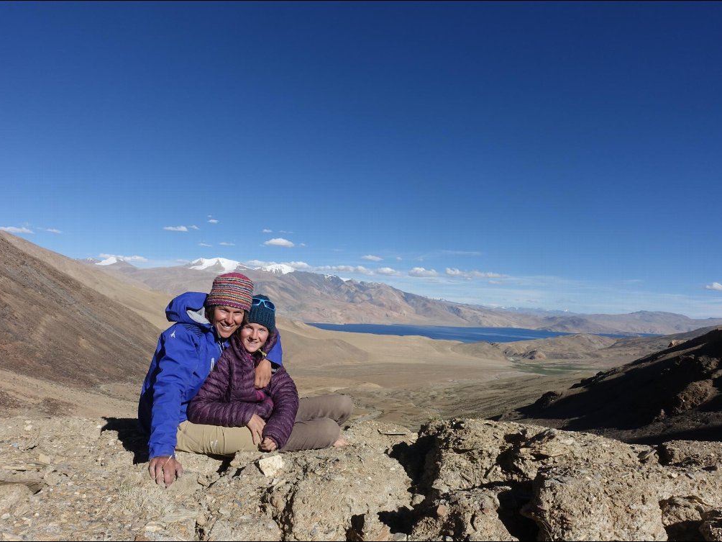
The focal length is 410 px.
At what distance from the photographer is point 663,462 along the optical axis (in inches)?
132

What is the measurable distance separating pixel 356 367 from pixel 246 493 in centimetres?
3924

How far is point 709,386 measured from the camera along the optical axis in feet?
37.9

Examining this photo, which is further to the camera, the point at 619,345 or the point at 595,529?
the point at 619,345

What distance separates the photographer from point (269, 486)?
2658 mm

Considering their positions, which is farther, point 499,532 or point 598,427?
point 598,427

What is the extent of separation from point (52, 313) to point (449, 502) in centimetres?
1986

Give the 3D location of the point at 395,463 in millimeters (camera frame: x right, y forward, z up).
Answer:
(272, 3342, -1549)

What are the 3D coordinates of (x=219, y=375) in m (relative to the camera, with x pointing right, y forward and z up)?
(-1.09, 3.17, -0.81)

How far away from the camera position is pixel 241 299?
328 centimetres

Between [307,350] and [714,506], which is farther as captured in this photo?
[307,350]

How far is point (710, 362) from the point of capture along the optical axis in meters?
12.6

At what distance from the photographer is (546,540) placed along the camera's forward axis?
6.47ft

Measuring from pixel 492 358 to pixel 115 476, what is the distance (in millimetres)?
63326

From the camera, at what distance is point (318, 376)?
32123 millimetres

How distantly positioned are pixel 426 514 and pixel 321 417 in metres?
1.69

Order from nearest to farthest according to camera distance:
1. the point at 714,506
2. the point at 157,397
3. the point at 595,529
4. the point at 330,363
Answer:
the point at 595,529, the point at 714,506, the point at 157,397, the point at 330,363

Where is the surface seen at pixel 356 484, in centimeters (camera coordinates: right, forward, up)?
(-3, 269, -139)

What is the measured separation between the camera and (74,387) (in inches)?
542

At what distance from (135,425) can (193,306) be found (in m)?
1.73

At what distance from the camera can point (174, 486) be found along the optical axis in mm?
2597

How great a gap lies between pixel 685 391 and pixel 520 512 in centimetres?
1252

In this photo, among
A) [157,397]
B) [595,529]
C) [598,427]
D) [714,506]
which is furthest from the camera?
[598,427]
